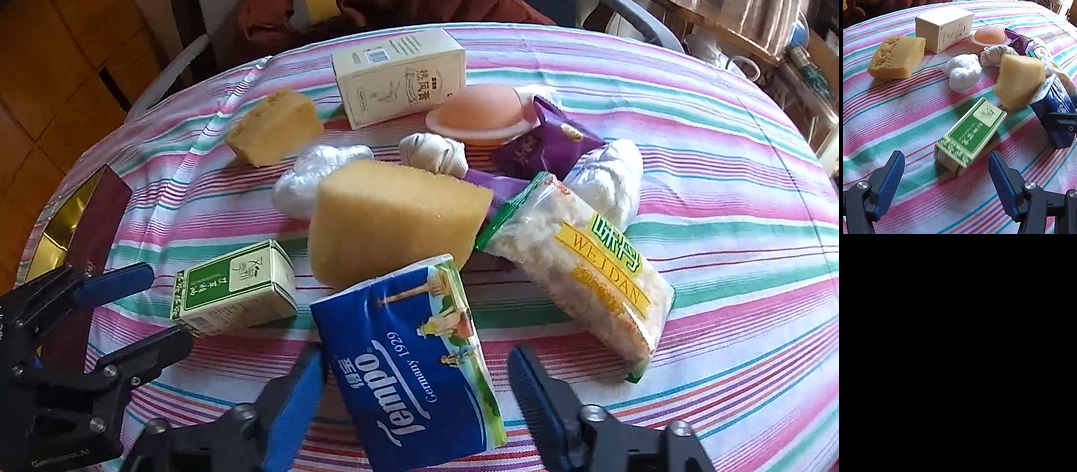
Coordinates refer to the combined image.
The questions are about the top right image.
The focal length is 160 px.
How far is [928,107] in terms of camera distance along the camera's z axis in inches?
7.13

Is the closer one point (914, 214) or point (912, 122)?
point (914, 214)

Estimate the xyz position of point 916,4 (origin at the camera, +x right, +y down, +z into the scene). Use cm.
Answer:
(-13.9, -38.3, 43.4)

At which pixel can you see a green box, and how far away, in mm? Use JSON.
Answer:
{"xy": [971, 133], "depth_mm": 135}

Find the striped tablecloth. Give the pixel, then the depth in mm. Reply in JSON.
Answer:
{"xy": [844, 115], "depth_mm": 159}

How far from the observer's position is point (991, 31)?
0.244 meters

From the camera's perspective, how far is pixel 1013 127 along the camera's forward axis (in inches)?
7.16

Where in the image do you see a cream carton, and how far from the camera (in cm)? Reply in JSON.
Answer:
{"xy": [944, 27], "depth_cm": 20.7}

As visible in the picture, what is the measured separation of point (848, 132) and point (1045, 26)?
559 millimetres

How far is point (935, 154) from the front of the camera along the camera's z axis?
0.138m

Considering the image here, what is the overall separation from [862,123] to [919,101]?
0.072m

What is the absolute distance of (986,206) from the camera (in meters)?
0.130

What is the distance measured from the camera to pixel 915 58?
0.632ft

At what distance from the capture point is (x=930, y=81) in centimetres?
20.3

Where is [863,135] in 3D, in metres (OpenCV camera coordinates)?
(-0.103, 0.021, 0.150)

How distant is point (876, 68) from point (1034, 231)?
0.687 feet

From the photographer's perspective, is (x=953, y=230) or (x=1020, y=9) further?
(x=1020, y=9)

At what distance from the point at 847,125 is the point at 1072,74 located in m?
0.402

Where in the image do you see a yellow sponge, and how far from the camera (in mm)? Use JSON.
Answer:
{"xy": [1019, 81], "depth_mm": 160}

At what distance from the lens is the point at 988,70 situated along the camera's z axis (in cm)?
23.5

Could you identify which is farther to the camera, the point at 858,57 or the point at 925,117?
the point at 858,57
